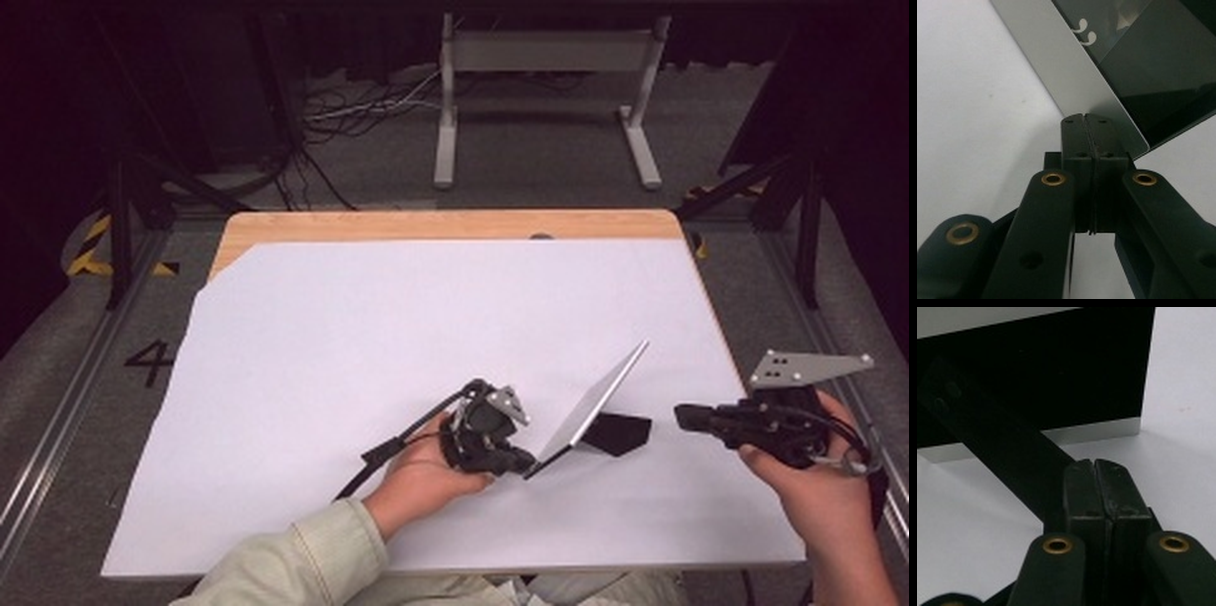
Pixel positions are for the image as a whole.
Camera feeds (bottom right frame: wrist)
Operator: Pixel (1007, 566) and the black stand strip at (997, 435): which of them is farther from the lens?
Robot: Pixel (1007, 566) is the more distant one.
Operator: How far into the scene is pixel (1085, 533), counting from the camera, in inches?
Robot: I'd estimate 3.0 in.
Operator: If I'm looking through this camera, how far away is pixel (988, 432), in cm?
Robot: It's 14.2 cm away.
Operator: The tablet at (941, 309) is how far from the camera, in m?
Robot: I'd estimate 0.130 m.
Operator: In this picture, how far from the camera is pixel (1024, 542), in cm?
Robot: Around 21.7 cm.
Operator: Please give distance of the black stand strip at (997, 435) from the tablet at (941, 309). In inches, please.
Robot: Straight line: 2.0 in.
